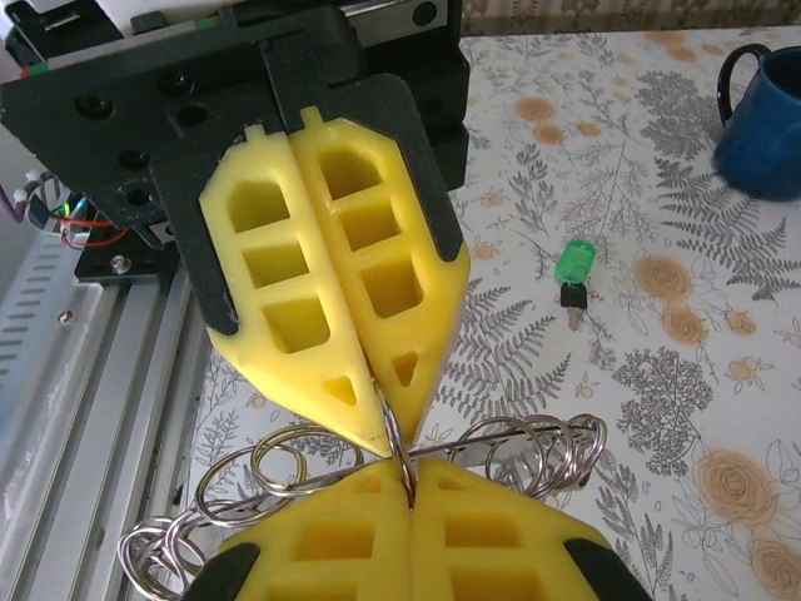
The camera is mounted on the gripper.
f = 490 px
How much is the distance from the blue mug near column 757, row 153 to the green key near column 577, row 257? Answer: About 0.17 m
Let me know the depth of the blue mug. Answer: About 0.37 m
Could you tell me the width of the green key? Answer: About 0.02 m
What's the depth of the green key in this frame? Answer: About 0.36 m
